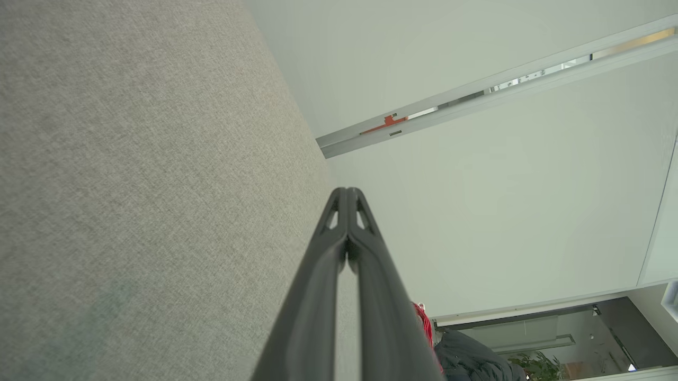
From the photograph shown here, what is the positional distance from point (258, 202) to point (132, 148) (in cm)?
11.1

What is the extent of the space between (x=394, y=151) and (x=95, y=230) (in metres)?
0.713

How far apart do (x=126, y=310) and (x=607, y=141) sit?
981mm

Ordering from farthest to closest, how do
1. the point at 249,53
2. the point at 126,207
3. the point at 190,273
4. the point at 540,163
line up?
the point at 540,163 > the point at 249,53 > the point at 190,273 > the point at 126,207

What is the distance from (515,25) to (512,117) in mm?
218

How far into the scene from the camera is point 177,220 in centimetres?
16.7

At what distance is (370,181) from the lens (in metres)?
0.832

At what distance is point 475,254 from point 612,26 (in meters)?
0.738

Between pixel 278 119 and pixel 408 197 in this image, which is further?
pixel 408 197

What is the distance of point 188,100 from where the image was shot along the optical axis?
19.9 cm

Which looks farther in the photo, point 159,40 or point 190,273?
point 159,40

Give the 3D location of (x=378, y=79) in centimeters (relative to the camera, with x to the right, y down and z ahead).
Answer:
(10.5, -26.6, 66.5)

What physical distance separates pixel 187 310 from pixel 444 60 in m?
0.694

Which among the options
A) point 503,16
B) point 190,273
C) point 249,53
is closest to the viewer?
point 190,273

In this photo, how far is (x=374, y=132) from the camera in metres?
0.745

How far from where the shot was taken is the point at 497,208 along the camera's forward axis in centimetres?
81.4

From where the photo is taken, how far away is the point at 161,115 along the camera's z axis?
0.174 meters

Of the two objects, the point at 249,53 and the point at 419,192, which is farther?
the point at 419,192

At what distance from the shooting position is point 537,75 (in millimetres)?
586

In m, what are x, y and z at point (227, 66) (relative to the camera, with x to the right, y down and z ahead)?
(-0.113, -0.118, 0.258)

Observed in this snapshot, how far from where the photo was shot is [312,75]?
67.9 centimetres

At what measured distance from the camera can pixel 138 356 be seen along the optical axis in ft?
0.428

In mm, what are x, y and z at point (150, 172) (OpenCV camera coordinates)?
(-118, -6, 158)
